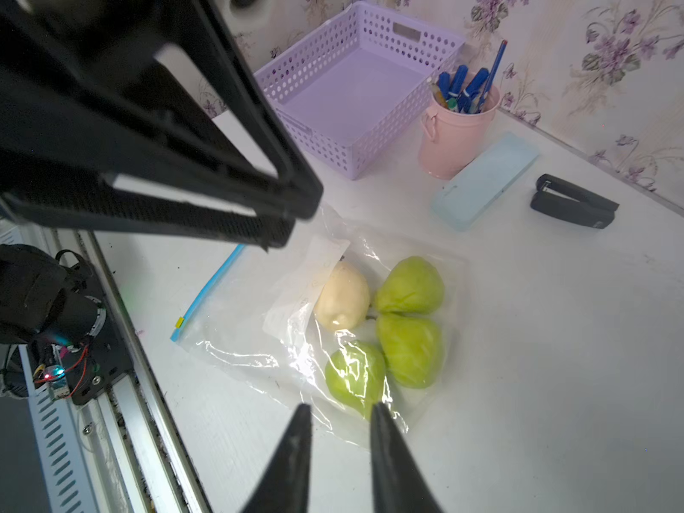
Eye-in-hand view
is the gripper right of the green pear at pixel 411,293
1. No
2. Yes
1. No
Would a 9 cm advance of the TCP along its approach vector fall short of the green pear at pixel 411,293?
1. Yes
2. No
1. Yes
